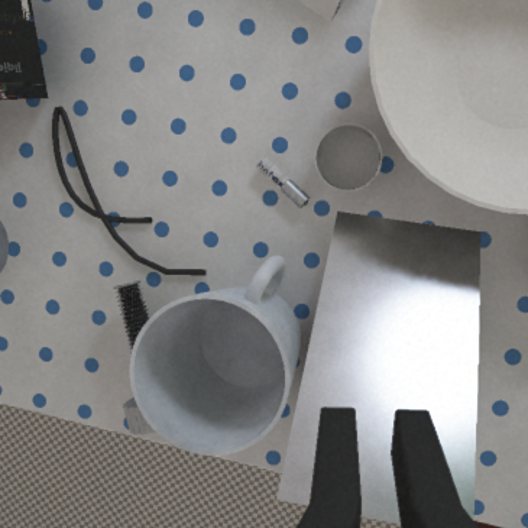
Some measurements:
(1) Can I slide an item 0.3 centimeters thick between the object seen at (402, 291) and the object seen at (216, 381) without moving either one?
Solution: yes
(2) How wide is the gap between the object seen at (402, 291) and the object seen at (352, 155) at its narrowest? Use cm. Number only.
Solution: 1.5
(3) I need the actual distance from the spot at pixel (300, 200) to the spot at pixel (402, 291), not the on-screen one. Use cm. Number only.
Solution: 9.8
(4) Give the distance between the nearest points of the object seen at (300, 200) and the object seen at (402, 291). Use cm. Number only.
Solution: 2.2
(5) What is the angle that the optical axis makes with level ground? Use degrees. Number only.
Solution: 77
